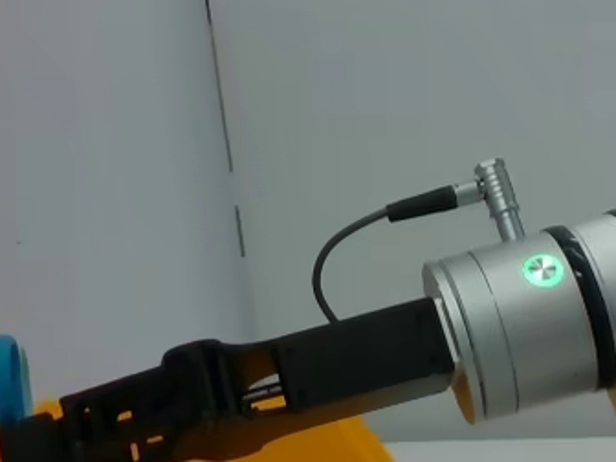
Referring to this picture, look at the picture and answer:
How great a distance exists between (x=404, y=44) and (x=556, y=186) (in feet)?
0.532

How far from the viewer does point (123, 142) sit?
2.554 ft

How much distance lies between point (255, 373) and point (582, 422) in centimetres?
54.9

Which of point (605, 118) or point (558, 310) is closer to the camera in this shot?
point (558, 310)

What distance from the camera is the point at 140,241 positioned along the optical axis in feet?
2.583

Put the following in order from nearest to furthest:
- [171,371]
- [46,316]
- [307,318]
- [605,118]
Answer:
[171,371], [46,316], [605,118], [307,318]

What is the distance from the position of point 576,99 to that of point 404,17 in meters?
0.148

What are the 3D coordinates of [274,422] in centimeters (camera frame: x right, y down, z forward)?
(-1.2, 6.6, 38.2)

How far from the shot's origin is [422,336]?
387mm

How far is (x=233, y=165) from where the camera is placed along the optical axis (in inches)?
37.22

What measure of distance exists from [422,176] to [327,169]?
8.1cm

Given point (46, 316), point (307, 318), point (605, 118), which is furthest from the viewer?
point (307, 318)

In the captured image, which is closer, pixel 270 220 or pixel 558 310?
pixel 558 310

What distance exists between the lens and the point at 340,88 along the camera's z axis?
90.4 centimetres

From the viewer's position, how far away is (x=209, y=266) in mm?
893

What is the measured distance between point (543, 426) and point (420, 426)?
0.325 ft

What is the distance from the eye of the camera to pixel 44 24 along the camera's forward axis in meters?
0.700

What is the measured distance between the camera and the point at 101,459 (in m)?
0.386

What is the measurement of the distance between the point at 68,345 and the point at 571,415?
40.4 cm

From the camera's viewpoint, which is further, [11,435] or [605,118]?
[605,118]

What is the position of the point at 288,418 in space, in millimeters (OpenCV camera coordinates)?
(-7, 64, 381)

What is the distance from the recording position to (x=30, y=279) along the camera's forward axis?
0.657 m

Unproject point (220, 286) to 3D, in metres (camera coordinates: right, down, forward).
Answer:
(-0.071, 0.046, 0.908)
